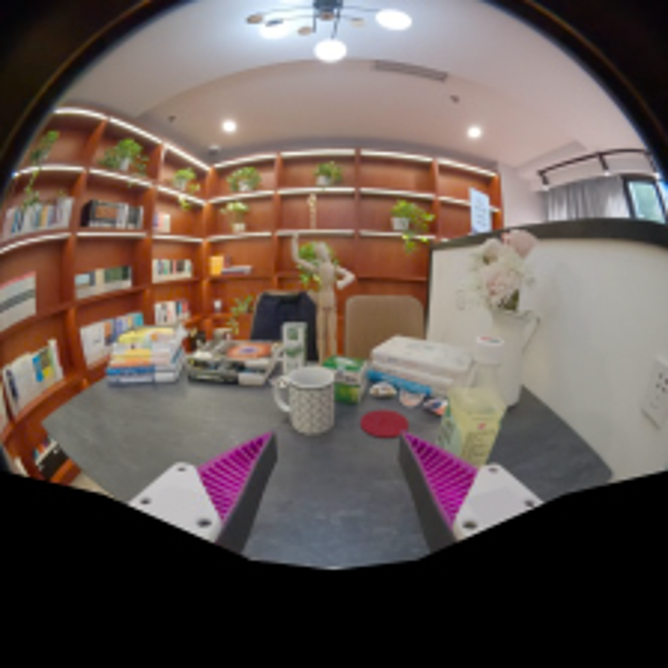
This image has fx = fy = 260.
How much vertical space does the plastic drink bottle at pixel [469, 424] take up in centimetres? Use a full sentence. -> The plastic drink bottle at pixel [469, 424] stands 21.6 cm high.
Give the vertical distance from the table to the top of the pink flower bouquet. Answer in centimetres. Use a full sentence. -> Measured up from the table, the highest point of the pink flower bouquet is at 36.9 cm.
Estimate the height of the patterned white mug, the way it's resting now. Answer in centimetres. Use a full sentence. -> In this pose, the height of the patterned white mug is 9.4 cm.
